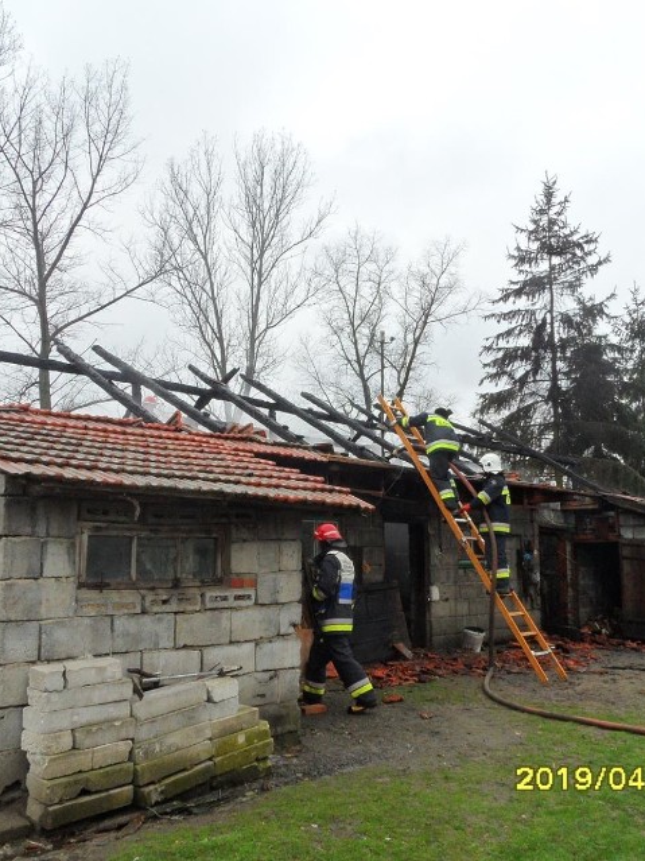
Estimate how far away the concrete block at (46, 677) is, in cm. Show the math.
Opposite edges: (28, 677), (65, 677)
True span ≈ 25.7 cm
Span in the image = 65 − 28 = 37 px
Focal length ≈ 750 px
Depth = focal length × true span / span in the image = 750 × 25.7 / 37 = 520.9 cm
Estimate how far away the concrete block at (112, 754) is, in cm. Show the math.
Opposite edges: (91, 759), (131, 748)
True span ≈ 29.5 cm
Span in the image = √((131 − 91)² + (759 − 748)²) = 41 px
Depth = focal length × true span / span in the image = 750 × 29.5 / 41 = 539.6 cm
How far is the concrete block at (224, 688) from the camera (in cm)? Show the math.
Opposite edges: (206, 689), (239, 689)
True span ≈ 27.0 cm
Span in the image = 239 − 206 = 33 px
Depth = focal length × true span / span in the image = 750 × 27.0 / 33 = 613.6 cm
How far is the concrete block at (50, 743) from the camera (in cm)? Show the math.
Opposite edges: (21, 742), (73, 742)
True span ≈ 35.8 cm
Span in the image = 73 − 21 = 52 px
Depth = focal length × true span / span in the image = 750 × 35.8 / 52 = 516.3 cm
